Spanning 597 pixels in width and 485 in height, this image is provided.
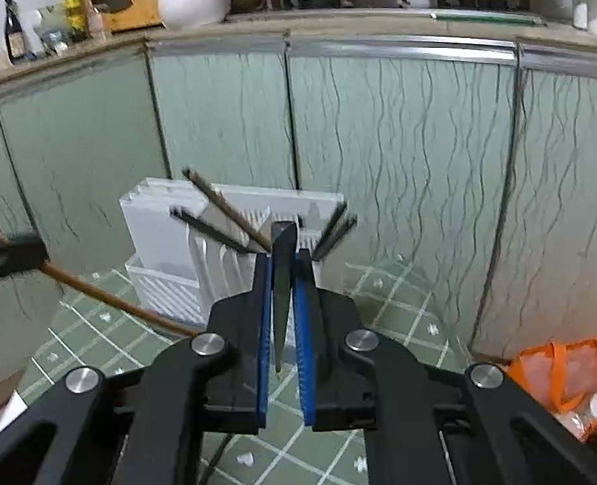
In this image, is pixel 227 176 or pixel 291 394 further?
pixel 227 176

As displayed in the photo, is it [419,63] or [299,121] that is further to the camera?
[299,121]

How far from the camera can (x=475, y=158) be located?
2.135 feet

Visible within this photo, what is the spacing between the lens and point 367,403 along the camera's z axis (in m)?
0.075

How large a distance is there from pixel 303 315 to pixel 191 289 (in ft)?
1.161

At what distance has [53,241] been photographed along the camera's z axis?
878 millimetres

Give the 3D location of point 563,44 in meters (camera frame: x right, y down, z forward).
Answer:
(0.411, -0.275, 0.462)

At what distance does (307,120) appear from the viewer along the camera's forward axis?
2.618 ft

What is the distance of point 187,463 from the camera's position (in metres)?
0.057

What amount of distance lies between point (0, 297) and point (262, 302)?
981 millimetres

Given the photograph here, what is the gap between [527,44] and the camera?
492 millimetres

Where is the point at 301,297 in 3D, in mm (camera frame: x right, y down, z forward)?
(1, 14, 105)

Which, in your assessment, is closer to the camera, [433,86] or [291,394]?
[291,394]

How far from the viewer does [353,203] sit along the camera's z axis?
85.0cm

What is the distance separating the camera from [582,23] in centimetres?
50.4

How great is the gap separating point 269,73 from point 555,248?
2.182ft

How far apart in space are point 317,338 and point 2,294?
995 mm

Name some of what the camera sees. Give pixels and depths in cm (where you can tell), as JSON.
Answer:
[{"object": "brown wooden chopstick", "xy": [98, 291]}, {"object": "black chopstick", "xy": [282, 281], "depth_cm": 12.2}, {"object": "green checked cloth", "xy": [282, 472], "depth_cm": 34.6}, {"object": "white slotted utensil holder", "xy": [167, 239], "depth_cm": 42.2}]
